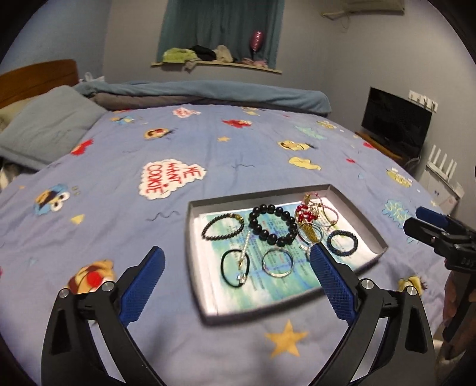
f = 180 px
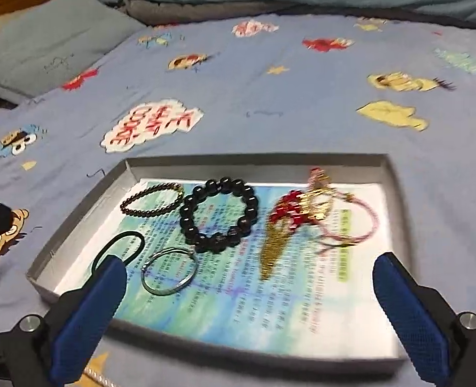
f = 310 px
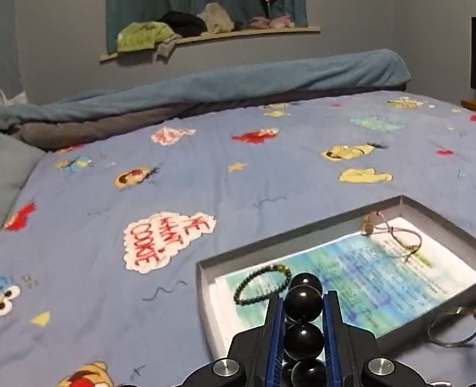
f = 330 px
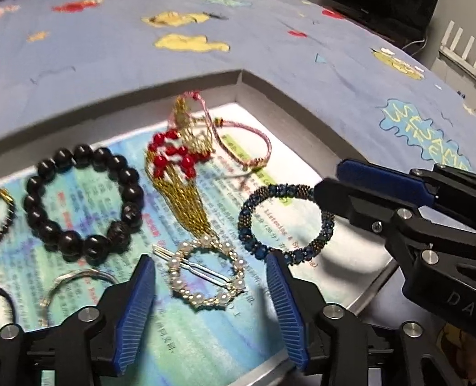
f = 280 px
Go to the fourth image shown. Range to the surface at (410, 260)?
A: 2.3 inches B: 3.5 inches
B
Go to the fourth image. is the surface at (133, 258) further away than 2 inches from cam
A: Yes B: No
A
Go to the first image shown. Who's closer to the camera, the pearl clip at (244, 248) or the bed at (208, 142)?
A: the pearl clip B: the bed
A
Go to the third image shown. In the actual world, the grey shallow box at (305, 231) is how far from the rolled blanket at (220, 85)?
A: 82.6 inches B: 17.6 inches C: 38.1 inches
C
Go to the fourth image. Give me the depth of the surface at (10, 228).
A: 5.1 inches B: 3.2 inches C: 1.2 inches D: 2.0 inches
A
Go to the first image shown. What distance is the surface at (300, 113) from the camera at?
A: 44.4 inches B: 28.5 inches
A
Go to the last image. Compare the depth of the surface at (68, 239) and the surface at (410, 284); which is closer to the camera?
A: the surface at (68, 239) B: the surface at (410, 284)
B
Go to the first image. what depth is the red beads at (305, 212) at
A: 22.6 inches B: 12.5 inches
B
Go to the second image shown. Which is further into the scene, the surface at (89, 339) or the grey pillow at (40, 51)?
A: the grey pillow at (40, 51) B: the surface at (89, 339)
A
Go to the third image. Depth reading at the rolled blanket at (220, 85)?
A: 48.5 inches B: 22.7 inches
A
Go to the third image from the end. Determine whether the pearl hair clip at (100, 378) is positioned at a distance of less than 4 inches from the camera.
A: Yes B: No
B
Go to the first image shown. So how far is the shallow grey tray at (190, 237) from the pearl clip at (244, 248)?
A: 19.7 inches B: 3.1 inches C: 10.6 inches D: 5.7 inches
B
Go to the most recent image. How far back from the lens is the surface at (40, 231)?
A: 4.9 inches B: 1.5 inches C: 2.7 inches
A
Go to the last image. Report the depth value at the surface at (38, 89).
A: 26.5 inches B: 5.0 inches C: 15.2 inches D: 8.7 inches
D
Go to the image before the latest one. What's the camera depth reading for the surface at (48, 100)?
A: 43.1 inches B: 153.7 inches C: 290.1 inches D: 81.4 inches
D
